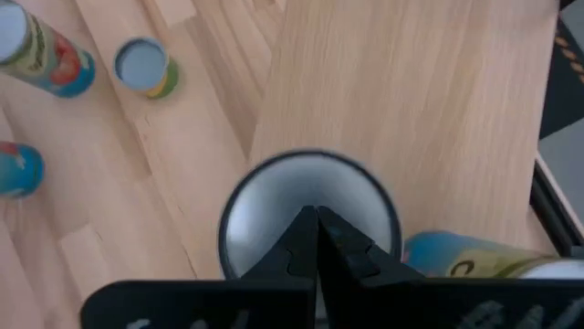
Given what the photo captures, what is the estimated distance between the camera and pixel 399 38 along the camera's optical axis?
0.719 feet

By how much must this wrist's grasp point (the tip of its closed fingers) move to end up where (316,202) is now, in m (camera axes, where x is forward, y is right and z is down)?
(0.008, -0.001, -0.005)

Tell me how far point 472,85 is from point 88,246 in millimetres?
426

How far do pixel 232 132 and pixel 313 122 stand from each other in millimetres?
174

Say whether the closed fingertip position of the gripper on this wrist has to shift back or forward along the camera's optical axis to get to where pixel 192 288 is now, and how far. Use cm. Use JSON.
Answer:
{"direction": "back", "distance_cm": 7.4}

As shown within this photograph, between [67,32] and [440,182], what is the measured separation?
469mm

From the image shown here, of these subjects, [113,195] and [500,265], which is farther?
[113,195]

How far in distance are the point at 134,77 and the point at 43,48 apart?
8.4 cm

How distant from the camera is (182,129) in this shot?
0.36m

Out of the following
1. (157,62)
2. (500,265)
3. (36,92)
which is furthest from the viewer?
(36,92)

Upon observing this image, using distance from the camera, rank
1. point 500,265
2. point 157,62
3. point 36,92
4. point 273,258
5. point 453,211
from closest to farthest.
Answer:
point 273,258, point 500,265, point 453,211, point 157,62, point 36,92

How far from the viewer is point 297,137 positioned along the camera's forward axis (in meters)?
0.21

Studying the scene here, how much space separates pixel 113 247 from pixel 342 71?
327 mm

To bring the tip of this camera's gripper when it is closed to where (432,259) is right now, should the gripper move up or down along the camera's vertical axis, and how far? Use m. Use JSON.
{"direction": "down", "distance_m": 0.032}

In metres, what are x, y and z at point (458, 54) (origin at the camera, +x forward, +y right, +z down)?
(0.217, 0.123, -0.083)

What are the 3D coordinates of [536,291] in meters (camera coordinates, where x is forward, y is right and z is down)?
(0.036, 0.030, 0.015)

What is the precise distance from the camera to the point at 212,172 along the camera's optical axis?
35.9 centimetres

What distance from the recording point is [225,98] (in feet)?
1.21

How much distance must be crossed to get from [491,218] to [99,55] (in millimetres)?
458

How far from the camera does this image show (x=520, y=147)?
0.21m

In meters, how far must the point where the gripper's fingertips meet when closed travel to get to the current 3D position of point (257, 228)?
0.02

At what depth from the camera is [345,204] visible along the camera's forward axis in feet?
0.38

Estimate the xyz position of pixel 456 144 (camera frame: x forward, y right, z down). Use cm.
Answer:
(21.0, 11.7, -1.6)

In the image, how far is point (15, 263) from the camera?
1.156 feet

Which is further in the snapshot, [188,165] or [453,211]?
[188,165]

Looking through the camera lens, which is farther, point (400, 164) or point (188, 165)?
point (188, 165)

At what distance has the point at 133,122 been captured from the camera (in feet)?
1.21
